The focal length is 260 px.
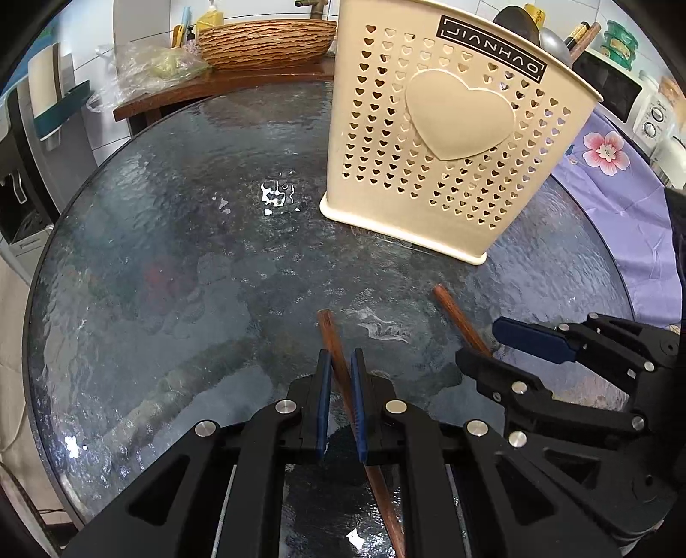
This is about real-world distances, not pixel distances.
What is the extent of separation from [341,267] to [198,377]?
0.353 feet

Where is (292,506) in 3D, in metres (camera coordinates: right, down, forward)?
(-0.023, 0.102, 0.090)

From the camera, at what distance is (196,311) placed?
137 mm

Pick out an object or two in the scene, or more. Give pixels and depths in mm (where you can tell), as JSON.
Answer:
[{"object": "plastic bag", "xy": [146, 69]}, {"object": "cream utensil holder", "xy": [446, 142], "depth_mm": 115}, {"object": "round glass table", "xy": [172, 266]}, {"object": "woven wooden bowl", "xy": [266, 43]}]

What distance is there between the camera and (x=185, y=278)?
14.7cm

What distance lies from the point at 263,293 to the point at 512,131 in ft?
0.54

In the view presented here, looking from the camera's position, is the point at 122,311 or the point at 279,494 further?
the point at 122,311

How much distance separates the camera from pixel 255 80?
1.414 feet

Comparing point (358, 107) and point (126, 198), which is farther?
point (126, 198)

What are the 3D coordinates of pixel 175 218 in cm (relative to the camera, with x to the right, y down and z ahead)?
(-13.3, -5.6, 17.3)

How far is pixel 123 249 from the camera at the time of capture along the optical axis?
0.496 feet

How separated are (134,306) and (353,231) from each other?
16.1 centimetres

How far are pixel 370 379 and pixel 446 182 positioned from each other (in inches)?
4.61

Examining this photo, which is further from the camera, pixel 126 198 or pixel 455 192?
pixel 126 198

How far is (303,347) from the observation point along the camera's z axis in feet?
0.45

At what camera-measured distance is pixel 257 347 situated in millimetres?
132

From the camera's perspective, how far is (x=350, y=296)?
156 millimetres

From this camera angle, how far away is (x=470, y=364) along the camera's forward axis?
0.12m
